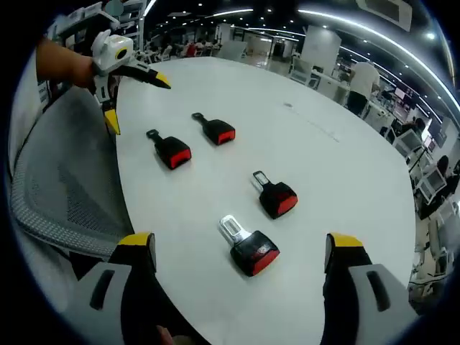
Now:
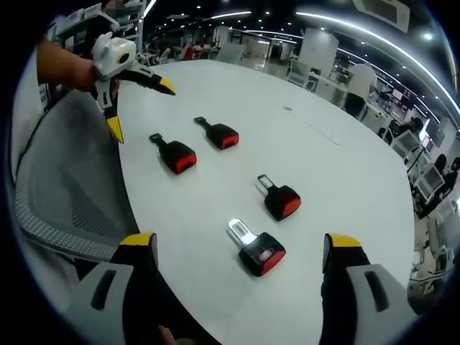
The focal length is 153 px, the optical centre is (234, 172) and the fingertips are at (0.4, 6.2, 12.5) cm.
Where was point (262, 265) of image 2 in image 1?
[254, 264]
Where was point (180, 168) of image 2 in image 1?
[174, 164]
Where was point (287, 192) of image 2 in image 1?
[283, 190]
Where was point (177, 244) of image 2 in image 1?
[171, 240]
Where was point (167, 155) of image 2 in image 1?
[162, 151]
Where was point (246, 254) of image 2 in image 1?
[238, 253]
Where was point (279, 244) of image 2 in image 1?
[272, 243]
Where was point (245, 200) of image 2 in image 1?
[240, 197]
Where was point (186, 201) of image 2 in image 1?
[180, 197]
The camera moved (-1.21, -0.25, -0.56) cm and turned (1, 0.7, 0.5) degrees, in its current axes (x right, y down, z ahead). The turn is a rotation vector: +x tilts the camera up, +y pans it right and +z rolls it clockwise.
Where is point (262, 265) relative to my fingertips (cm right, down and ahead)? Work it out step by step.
Same point in image 1: (254, 264)
Lens distortion: too large to triangulate
Estimated depth ≈ 16.2 cm
Right of the camera ≈ 3.6 cm
Down from the camera ≈ 11.5 cm
Offset = (right, down, depth) - fingertips = (3.6, 11.5, 16.2) - (0.4, 6.2, 12.5) = (3.2, 5.3, 3.7) cm
Is that point where the fingertips would close? no
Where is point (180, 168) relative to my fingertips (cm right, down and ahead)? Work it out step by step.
Same point in image 1: (174, 164)
Lens distortion: small
Corrected for the turn = (174, 164) rotated by (-1, -0.7, -0.5) degrees = (172, 167)
Shift in x = 172 - 180 = -8 px, too small to triangulate
Estimated depth ≈ 27.1 cm
Right of the camera ≈ -10.0 cm
Down from the camera ≈ -0.8 cm
Offset = (right, down, depth) - fingertips = (-10.0, -0.8, 27.1) - (0.4, 6.2, 12.5) = (-10.4, -7.0, 14.6) cm
Is that point where the fingertips would close? no
